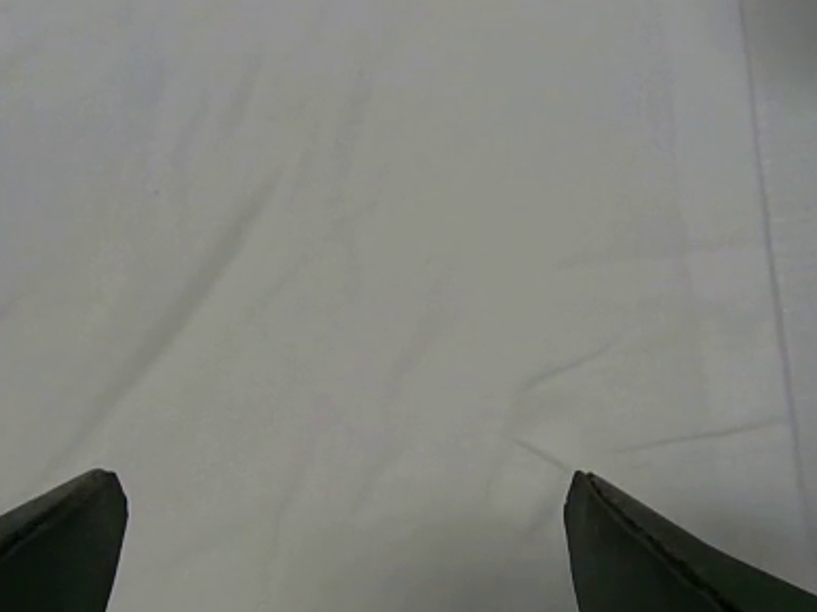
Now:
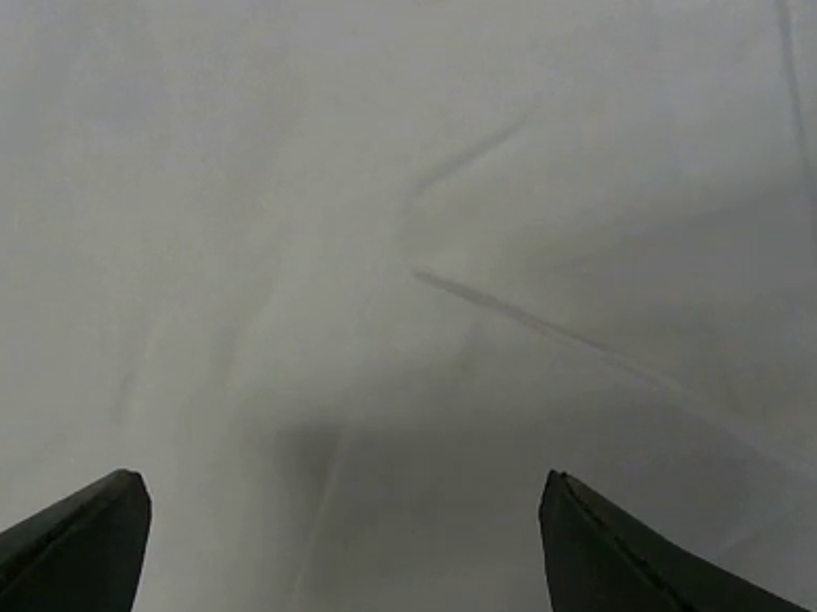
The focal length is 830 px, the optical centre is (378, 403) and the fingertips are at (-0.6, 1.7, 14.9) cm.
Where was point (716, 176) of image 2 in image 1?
[731, 407]
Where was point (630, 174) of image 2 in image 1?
[672, 397]
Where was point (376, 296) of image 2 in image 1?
[486, 454]
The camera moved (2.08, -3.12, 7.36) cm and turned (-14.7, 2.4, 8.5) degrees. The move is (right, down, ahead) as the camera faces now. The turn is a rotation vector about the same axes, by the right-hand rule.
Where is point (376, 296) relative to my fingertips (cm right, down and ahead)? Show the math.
Same point in image 1: (486, 454)
Lens distortion: small
With the camera's turn undone = (486, 454) rotated by (14.7, -2.4, -8.5) degrees = (443, 226)
Shift in y = 226 - 296 = -70 px
Pixels from centre = 226 - 403 = -177 px
Depth = (focal length * move down - pixels from centre * move ahead) / shift = (830 * (-3.12) - (-177) * 7.36) / (-70) = (-2589.6 - (-1302.72)) / (-70) = -1286.88 / (-70) = 18.4 cm
Right of the camera = (x - centre x) * depth / focal length = (376 - 378) * 18.4 / 830 = 0.0 cm
Down from the camera = (y - centre y) * depth / focal length = (296 - 403) * 18.4 / 830 = -2.4 cm
Offset = (right, down, depth) - fingertips = (0.0, -2.4, 18.4) - (-0.6, 1.7, 14.9) = (0.6, -4.1, 3.5) cm
Would closing now pinch that exact spot? no
